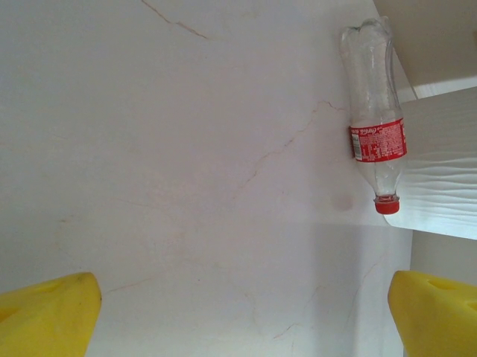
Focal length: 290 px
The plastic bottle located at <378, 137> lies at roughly 33.2 cm from the camera.
